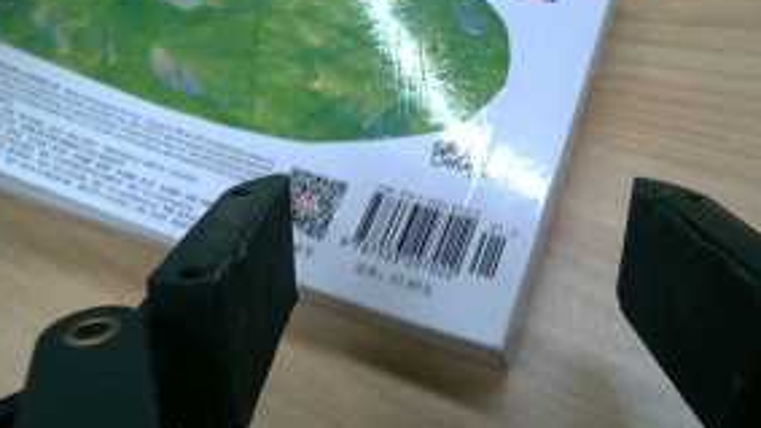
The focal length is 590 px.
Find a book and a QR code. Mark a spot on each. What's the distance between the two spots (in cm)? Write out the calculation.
Book: pixel (334, 30), depth ~ 14.7 cm
QR code: pixel (318, 192), depth ~ 13.0 cm
Gap in the image plane ~ 4.1 cm
Depth gap = 14.7 - 13.0 = 1.7 cm
Straight-line distance = sqrt(gap in the image plane**2 + depth gap**2) = sqrt(4.1**2 + 1.7**2) = 4.4 cm
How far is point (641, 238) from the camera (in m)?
0.088
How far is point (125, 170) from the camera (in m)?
0.133
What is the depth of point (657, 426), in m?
0.110
